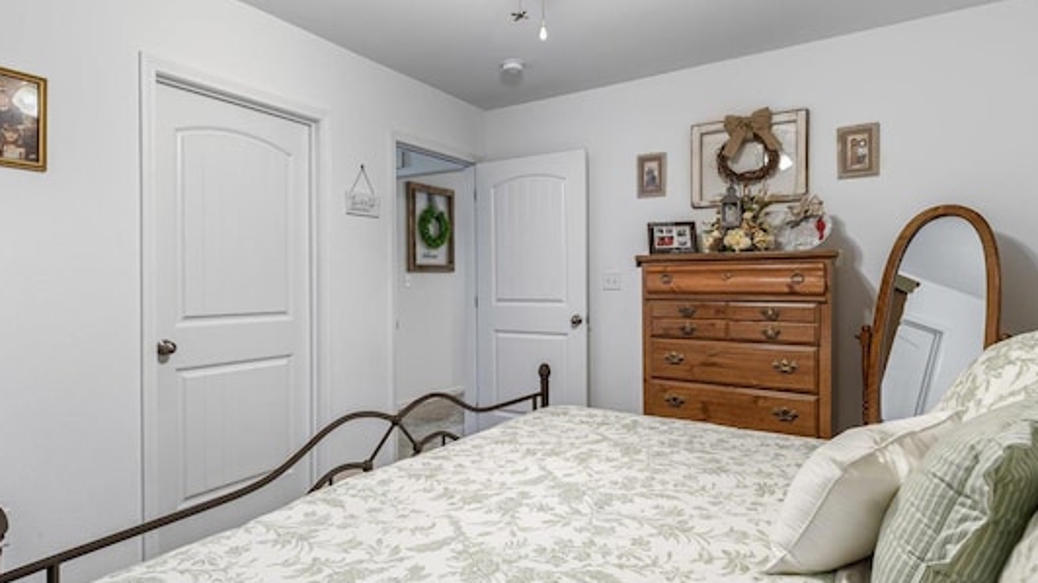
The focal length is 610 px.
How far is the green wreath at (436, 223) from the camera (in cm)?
506.2
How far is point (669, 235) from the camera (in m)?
3.441
